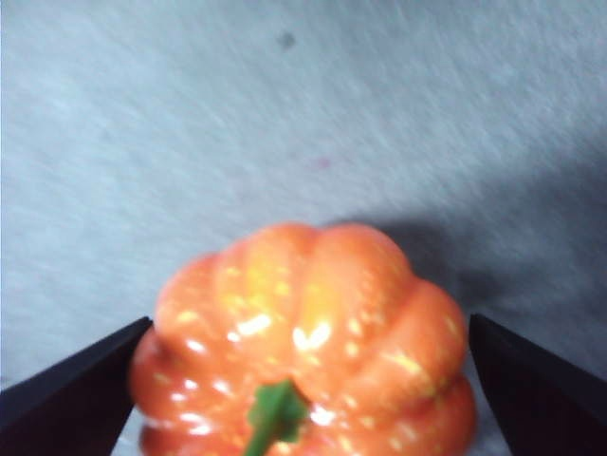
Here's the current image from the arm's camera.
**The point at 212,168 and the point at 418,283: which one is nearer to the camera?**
The point at 418,283.

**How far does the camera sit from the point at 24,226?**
Around 6.2 inches.

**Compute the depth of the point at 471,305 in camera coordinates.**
Around 5.3 inches.

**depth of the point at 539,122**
Around 5.2 inches.

